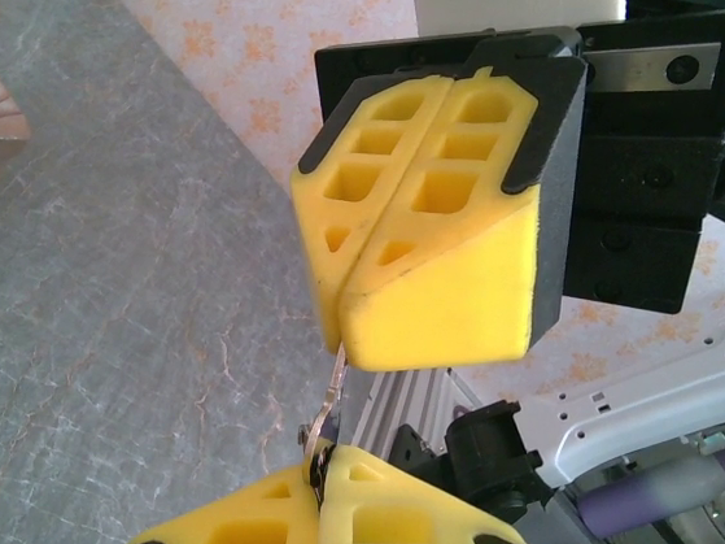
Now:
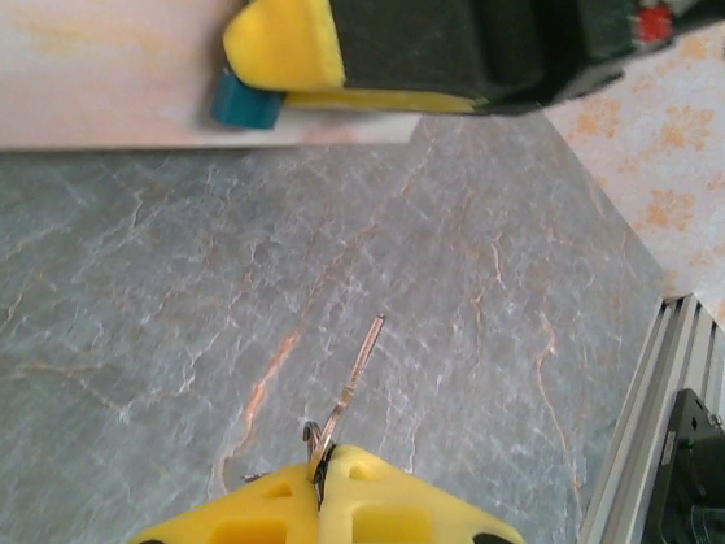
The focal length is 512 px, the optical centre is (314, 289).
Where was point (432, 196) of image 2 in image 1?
[158, 307]
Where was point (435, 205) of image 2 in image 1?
[160, 316]
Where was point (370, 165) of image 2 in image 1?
[87, 292]
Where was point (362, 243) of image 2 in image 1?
[75, 378]
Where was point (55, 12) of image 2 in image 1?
out of view
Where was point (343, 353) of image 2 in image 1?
[47, 500]
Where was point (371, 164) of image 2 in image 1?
[89, 290]
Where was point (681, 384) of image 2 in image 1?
[401, 423]
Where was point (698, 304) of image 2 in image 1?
hidden
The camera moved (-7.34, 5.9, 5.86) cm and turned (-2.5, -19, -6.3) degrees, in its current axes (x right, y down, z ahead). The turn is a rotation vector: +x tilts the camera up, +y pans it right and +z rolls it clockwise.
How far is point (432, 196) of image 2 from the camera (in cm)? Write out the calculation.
Same point in image 1: (158, 307)
Lens distortion: small
With the camera's turn undone = (158, 307) rotated by (2.5, 19, 6.3) degrees = (332, 277)
Disparity in x = 332 - 432 = -100 px
Pixels from centre = 332 - 314 = 18 px
Depth = (focal length * move right - pixels from centre * move ahead) / disparity = (512 * (-7.34) - 18 * 5.86) / (-100) = (-3758.08 - 105.48) / (-100) = -3863.56 / (-100) = 38.6 cm
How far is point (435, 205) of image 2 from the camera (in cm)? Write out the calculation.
Same point in image 1: (160, 316)
Lens distortion: small
With the camera's turn undone = (160, 316) rotated by (2.5, 19, 6.3) degrees = (333, 286)
Disparity in x = 333 - 435 = -102 px
Pixels from centre = 333 - 314 = 19 px
Depth = (focal length * move right - pixels from centre * move ahead) / disparity = (512 * (-7.34) - 19 * 5.86) / (-102) = (-3758.08 - 111.34) / (-102) = -3869.42 / (-102) = 37.9 cm
